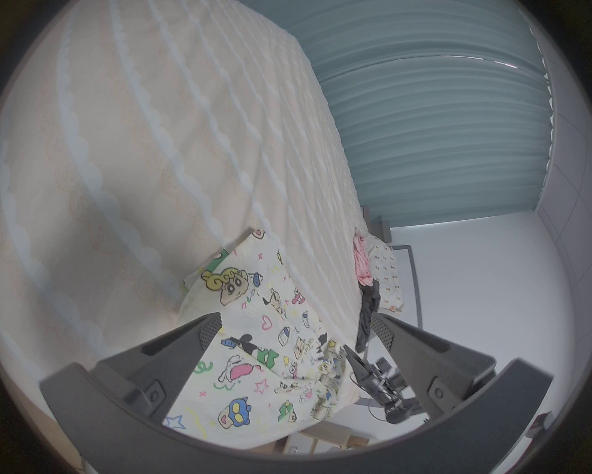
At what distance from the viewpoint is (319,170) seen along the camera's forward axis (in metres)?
0.502

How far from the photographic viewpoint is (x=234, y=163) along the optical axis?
198mm

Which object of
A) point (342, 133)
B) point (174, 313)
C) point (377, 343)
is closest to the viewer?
point (174, 313)

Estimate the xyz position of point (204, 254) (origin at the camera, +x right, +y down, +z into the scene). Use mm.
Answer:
(-96, 18, 154)

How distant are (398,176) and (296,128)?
137.9 cm

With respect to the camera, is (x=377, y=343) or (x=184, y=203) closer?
(x=184, y=203)

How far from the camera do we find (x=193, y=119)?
14.2 cm

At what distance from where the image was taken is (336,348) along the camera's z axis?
394 millimetres

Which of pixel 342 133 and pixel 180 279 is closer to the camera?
pixel 180 279

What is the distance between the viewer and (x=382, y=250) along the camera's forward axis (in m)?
1.364

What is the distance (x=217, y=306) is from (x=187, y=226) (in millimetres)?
83

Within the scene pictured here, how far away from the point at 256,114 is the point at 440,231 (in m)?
2.098

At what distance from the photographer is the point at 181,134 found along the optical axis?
0.131 m

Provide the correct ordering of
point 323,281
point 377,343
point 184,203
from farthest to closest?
point 377,343, point 323,281, point 184,203

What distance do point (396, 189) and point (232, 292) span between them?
174.9 cm

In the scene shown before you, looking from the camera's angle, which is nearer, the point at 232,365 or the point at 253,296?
the point at 232,365

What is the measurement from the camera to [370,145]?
1182mm

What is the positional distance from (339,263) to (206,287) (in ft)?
1.673

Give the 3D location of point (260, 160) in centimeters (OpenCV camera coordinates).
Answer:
(-5.8, -12.5, 24.5)

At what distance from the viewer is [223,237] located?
17.8cm

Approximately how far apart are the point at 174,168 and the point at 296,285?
269 millimetres

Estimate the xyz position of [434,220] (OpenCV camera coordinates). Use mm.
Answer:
(1637, -201, 1504)

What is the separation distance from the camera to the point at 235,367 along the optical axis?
0.137m
